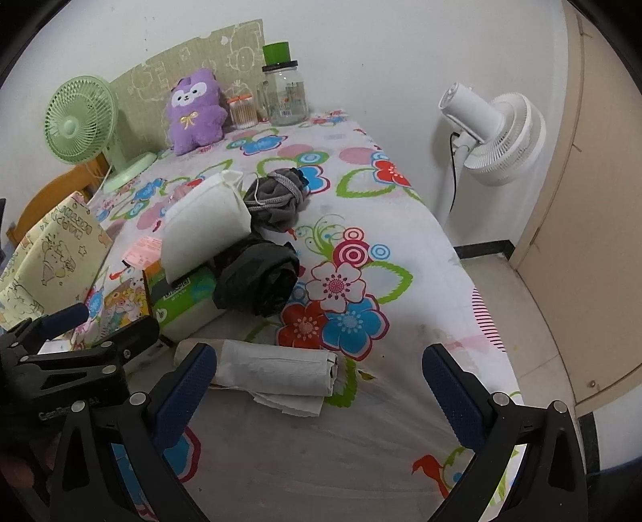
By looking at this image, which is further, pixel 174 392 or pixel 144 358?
pixel 144 358

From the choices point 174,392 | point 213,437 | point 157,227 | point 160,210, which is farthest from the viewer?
point 160,210

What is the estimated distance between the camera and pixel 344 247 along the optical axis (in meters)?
0.191

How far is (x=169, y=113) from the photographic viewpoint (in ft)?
1.310

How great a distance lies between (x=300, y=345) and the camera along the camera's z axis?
143 millimetres

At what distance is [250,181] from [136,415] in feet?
0.929

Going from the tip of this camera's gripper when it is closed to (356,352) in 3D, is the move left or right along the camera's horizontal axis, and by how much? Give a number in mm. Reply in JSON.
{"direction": "right", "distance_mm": 20}

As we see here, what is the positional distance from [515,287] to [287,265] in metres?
1.267

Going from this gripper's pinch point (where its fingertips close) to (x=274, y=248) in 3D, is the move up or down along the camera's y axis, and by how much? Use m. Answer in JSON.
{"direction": "up", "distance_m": 0.051}

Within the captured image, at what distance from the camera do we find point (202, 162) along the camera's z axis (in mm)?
369

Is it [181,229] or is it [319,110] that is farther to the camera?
[319,110]

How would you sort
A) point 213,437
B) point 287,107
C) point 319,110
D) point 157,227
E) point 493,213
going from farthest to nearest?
point 493,213, point 319,110, point 287,107, point 157,227, point 213,437

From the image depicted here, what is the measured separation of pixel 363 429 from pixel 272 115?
52.5 cm

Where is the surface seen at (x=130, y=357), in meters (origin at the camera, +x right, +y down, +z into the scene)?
(-0.101, 0.044, 0.099)

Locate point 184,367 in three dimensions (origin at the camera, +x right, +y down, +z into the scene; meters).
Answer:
(-0.053, 0.036, 0.082)

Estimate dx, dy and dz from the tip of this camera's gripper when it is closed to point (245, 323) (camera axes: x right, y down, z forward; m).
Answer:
(-0.049, -0.004, 0.027)

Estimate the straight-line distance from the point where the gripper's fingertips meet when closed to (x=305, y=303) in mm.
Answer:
38

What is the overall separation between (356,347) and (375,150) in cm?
28.5

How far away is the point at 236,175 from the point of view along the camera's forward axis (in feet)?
0.606

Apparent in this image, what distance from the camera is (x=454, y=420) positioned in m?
0.070

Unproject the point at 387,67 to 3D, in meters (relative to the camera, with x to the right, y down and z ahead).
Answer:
(0.175, -0.531, 0.447)

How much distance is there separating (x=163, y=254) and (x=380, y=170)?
0.243 metres

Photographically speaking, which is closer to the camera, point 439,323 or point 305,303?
point 439,323

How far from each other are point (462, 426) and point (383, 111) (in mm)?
703

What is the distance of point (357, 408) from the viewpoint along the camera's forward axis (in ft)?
0.379

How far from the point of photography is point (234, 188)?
180 mm

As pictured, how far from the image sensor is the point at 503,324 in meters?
0.835
